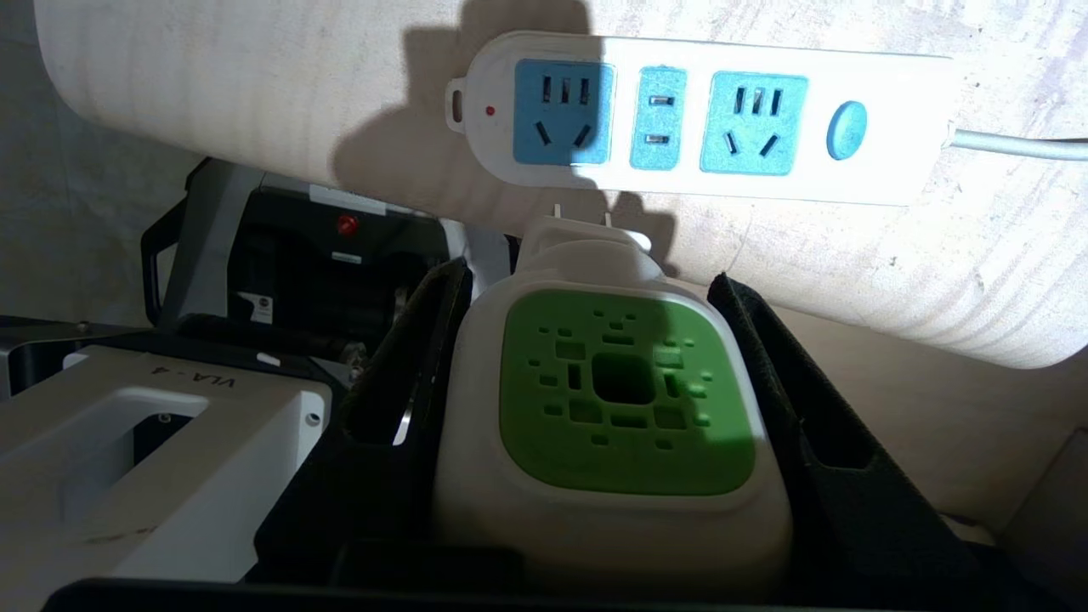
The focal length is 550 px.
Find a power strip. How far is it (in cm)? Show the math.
Position in the image: (705, 120)
Opposite edges: (444, 104), (944, 132)
Span in the image = sqrt((944 - 444)**2 + (132 - 104)**2) = 501 px
Actual span ~ 17.7 cm
Depth = focal length * actual span / span in the image = 550 * 17.7 / 501 = 19.4 cm
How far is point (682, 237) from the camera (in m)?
0.233
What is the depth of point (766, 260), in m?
0.238
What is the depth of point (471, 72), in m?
0.183
